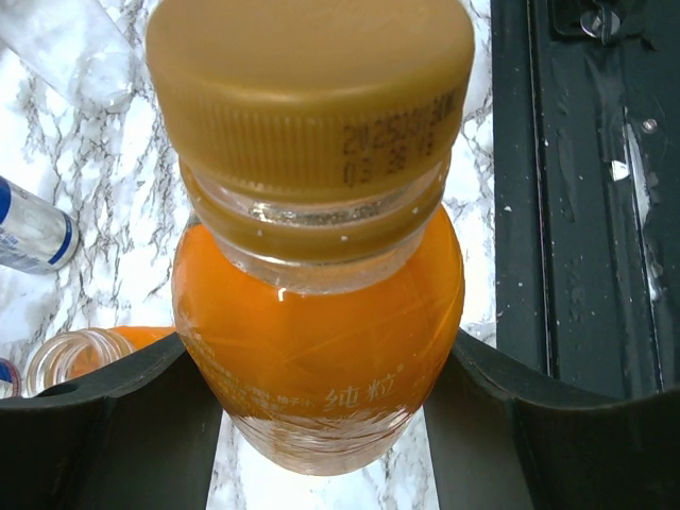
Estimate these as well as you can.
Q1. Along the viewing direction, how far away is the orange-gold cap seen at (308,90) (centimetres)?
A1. 4.0 centimetres.

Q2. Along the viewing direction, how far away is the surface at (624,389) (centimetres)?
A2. 26.0 centimetres.

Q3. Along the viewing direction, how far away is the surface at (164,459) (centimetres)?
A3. 8.8 centimetres.

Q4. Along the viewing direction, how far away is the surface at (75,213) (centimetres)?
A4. 32.7 centimetres.

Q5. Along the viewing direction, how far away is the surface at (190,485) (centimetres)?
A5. 10.2 centimetres.

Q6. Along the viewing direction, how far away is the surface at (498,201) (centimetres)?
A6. 30.9 centimetres.

